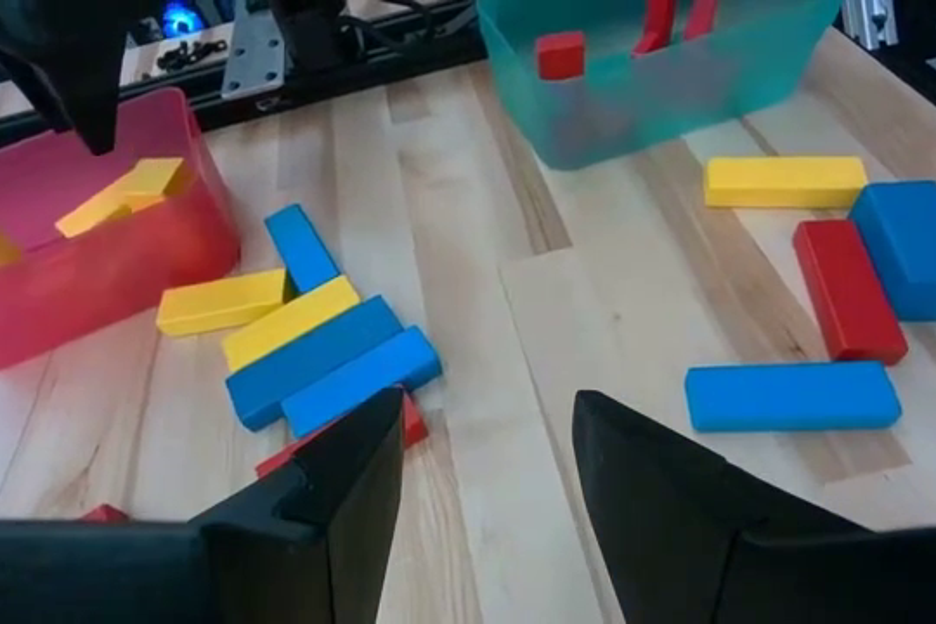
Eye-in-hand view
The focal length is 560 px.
1. How much farther forward along the tool axis is the red block located at column 862, row 335 than the fingertips in cm?
12.2 centimetres.
2. Current distance from fingertips to the blue block located at column 928, row 262 in cm?
23.7 centimetres.
3. Where is the small yellow oblong wooden block located at column 219, row 304 left-right relative to the gripper fingers, and how far in cm?
Left: 13.5 centimetres.
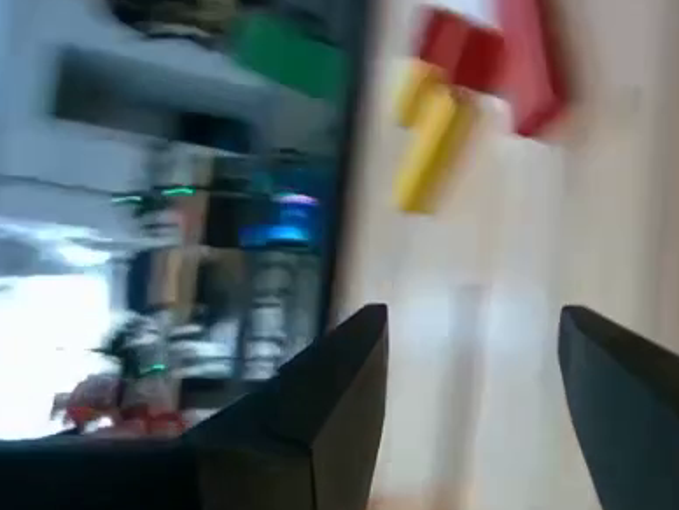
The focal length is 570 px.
4. How much farther forward along the tool axis is the yellow block located at column 445, row 111 than the fingertips in cm?
23.0 centimetres.
5. Current distance from fingertips to the solid red block located at column 534, row 83 in cm?
16.7 centimetres.
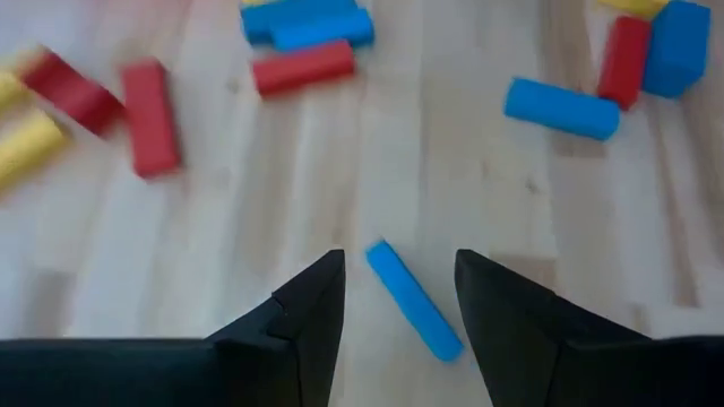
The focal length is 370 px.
6. How much farther forward along the tool axis is the solid red block located at column 156, row 159 than the fingertips in cm?
14.7 centimetres.
7. Current distance from fingertips to the blue block located at column 423, row 315 in cm?
10.6 centimetres.
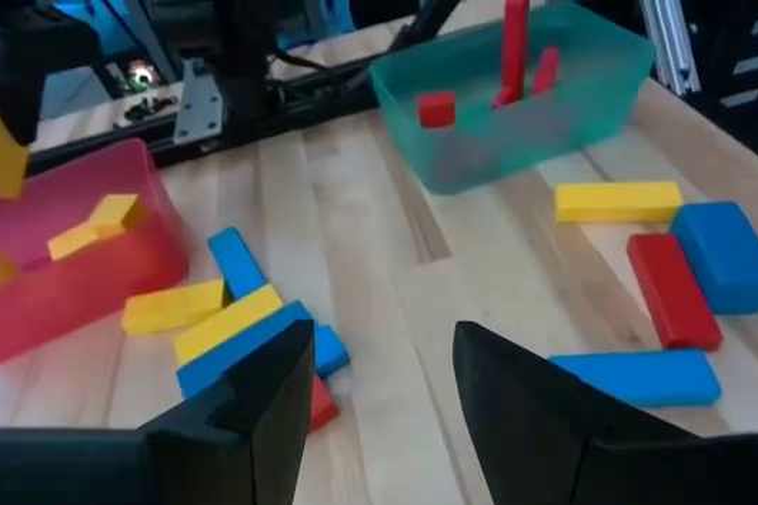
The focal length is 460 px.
8. How much farther forward along the tool axis is the blue block located at column 735, row 270 than the fingertips in cm?
13.0 centimetres.
9. Current distance from fingertips to the yellow block located at column 608, row 201 in cm?
26.5 centimetres.
